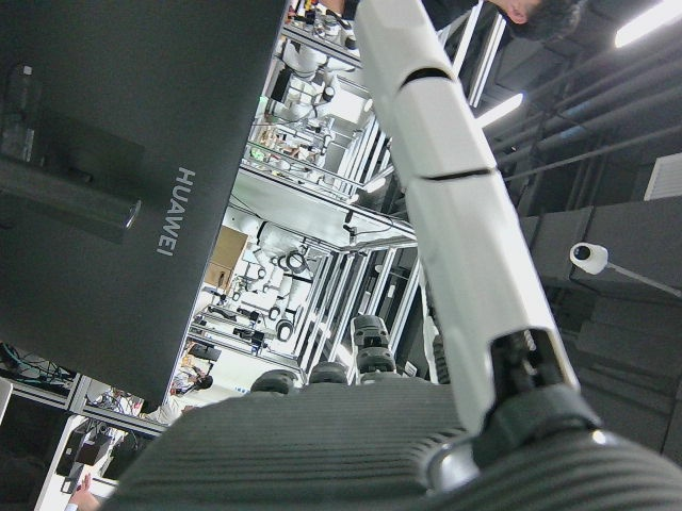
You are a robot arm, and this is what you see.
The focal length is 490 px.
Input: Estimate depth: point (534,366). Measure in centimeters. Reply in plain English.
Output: Looking through the camera, point (534,366) is about 7.5cm away.
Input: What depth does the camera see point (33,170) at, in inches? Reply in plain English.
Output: In camera coordinates, point (33,170) has a depth of 18.8in.
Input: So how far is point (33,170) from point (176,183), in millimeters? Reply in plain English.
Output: The direct distance between point (33,170) and point (176,183) works out to 135mm.
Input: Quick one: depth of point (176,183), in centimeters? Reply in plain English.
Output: The z-distance from the camera to point (176,183) is 54.8cm.
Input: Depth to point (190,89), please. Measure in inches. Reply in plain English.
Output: From the viewpoint of this photo, point (190,89) is 20.5in away.
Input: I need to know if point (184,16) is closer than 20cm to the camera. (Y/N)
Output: N.
